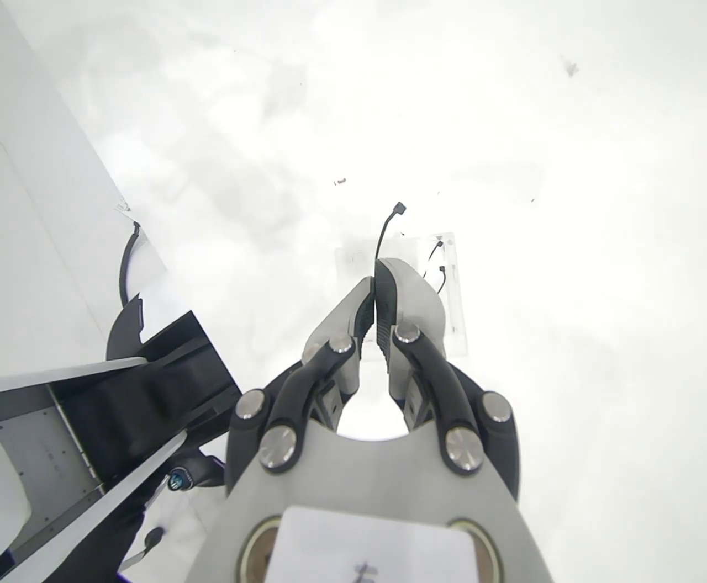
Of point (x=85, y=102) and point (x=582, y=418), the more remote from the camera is point (x=85, y=102).
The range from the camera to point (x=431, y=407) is 6.8 cm.
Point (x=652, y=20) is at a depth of 18.4 cm.
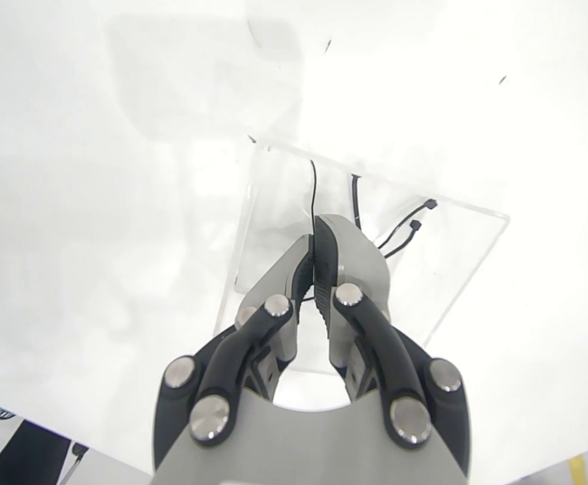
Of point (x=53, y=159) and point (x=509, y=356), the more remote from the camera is point (x=509, y=356).
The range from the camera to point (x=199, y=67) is 10.3 cm.
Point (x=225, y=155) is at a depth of 11.9 cm.
